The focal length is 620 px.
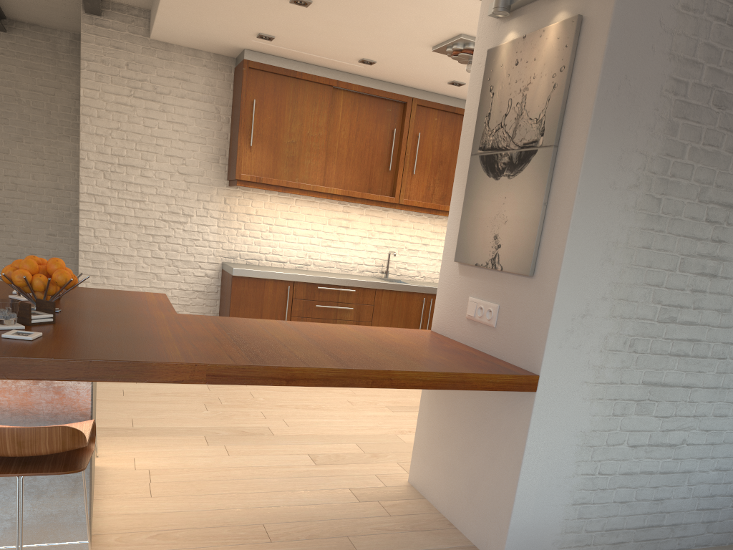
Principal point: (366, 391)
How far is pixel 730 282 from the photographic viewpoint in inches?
113

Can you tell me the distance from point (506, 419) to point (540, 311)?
0.52 metres

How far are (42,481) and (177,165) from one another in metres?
4.45

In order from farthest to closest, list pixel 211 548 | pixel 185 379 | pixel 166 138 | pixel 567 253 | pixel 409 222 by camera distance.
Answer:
pixel 409 222
pixel 166 138
pixel 211 548
pixel 567 253
pixel 185 379

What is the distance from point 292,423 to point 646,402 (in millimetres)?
2455

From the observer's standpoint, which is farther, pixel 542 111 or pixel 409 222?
pixel 409 222

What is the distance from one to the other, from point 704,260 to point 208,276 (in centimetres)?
477

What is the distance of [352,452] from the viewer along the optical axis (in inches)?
161

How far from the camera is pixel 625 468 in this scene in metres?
2.96

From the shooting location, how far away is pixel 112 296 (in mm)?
3241

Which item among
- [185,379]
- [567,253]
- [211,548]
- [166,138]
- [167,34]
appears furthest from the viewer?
[166,138]

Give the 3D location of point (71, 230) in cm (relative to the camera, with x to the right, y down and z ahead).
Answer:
(-337, -184, 715)

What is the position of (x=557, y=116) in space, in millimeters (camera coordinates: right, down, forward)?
(768, -1106, 2512)

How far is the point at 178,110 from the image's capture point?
583 centimetres

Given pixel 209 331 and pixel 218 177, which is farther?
pixel 218 177

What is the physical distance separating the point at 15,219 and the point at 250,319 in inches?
209

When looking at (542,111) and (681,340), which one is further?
(681,340)

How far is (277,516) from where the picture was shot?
3.08 meters

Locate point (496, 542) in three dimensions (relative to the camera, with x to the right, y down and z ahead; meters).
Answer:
(0.60, 0.70, 2.88)

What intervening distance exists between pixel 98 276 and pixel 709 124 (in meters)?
5.23

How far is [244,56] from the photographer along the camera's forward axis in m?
5.52

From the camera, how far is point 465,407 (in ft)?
10.3

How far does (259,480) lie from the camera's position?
11.4 feet
